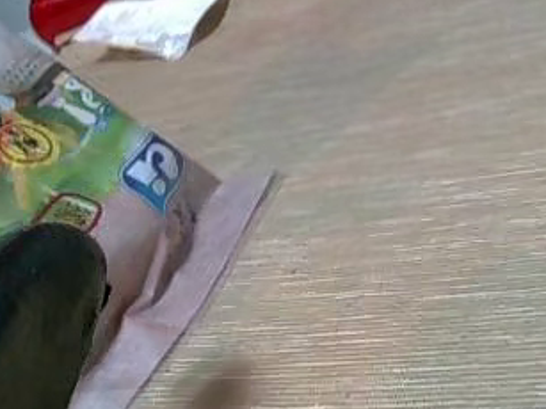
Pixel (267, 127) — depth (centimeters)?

23.0 centimeters

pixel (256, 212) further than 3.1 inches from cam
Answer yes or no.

Yes

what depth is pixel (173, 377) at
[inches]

5.4 inches

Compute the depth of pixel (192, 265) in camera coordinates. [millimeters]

170 millimeters

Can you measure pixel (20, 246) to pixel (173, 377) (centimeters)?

6.2 centimeters

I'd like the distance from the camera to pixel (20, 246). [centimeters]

8.4 centimeters

